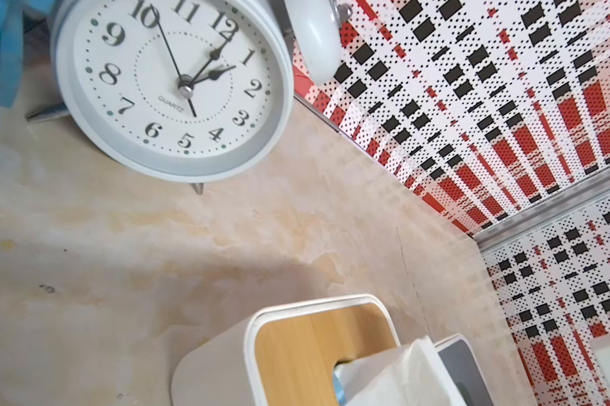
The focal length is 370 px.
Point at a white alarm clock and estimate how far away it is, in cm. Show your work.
Pixel: (170, 44)
Edges: (52, 61), (340, 54)
Size in pixels = sqrt((340 - 52)^2 + (61 - 54)^2) = 288 px
Actual size: about 12.1 cm
Distance from the camera = focal length * actual size / size in pixels = 370 * 12.1 / 288 = 15.5 cm
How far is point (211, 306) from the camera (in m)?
0.215
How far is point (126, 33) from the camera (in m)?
0.156
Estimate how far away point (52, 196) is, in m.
0.172
